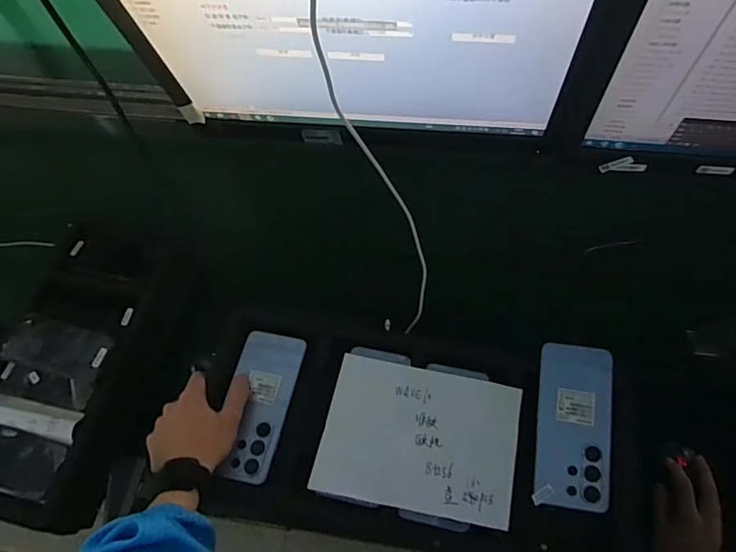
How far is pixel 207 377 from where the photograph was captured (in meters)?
0.572

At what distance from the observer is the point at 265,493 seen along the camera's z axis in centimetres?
72.0

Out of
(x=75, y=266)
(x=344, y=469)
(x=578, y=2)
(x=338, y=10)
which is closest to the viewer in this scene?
(x=578, y=2)

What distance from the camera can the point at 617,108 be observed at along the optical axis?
37.7 centimetres

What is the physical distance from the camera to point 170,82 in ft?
1.472

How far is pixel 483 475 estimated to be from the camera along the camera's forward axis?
48.0 cm

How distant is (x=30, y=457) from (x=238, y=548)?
706mm

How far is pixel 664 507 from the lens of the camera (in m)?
0.603

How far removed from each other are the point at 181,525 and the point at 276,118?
14.91 inches

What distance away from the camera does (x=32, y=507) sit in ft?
2.285

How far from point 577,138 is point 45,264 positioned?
0.899 metres

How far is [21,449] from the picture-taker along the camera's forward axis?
73.6cm

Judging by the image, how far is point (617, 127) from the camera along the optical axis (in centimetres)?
39.4

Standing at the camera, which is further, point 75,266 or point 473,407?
point 75,266

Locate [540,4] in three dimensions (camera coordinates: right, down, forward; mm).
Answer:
(119, -186, 316)

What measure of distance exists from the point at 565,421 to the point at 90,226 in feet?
2.809

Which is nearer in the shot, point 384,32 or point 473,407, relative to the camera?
point 384,32

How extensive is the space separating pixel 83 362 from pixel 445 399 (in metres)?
0.585

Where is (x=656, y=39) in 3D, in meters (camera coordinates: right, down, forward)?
(0.203, -0.166, 0.316)

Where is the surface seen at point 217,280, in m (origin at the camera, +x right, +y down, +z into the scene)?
(-0.279, 0.009, 0.907)

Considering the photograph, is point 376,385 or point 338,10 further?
point 376,385

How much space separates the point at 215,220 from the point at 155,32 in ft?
1.819

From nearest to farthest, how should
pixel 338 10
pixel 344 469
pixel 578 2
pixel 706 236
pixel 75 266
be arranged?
pixel 578 2 < pixel 338 10 < pixel 344 469 < pixel 706 236 < pixel 75 266
